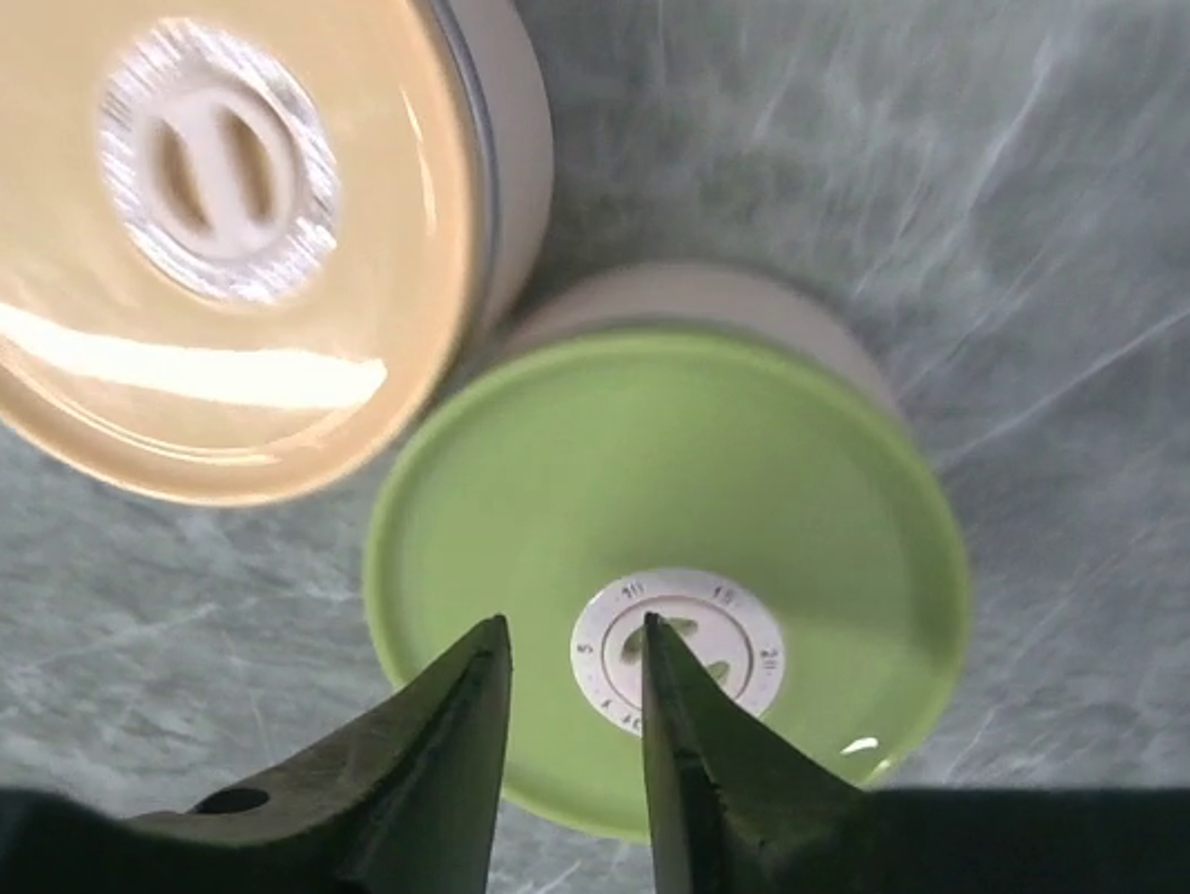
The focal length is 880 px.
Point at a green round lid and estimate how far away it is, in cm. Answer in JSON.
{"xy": [691, 478], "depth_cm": 15.2}
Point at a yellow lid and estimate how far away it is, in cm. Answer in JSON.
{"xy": [181, 239], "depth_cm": 15.0}
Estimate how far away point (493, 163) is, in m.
0.141
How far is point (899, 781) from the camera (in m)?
0.269
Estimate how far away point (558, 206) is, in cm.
20.4
